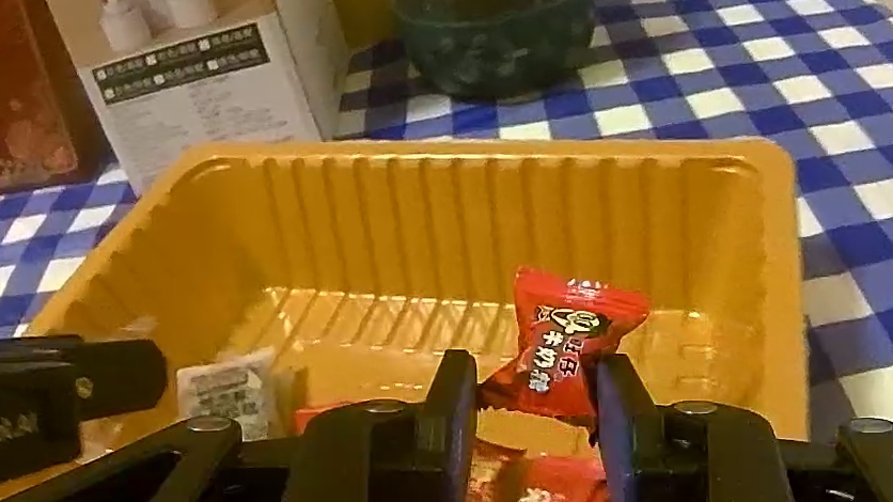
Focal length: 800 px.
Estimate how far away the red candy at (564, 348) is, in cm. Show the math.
Physical size ≈ 2.8 cm
Edges: (543, 414), (586, 281)
Size in the image = sqrt((586 - 543)^2 + (414 - 281)^2) = 140 px
Distance from the camera = focal length * physical size / size in the image = 800 * 2.8 / 140 = 16.0 cm
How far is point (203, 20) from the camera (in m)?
0.407
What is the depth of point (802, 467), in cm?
8.5
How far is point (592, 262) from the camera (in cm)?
32.2
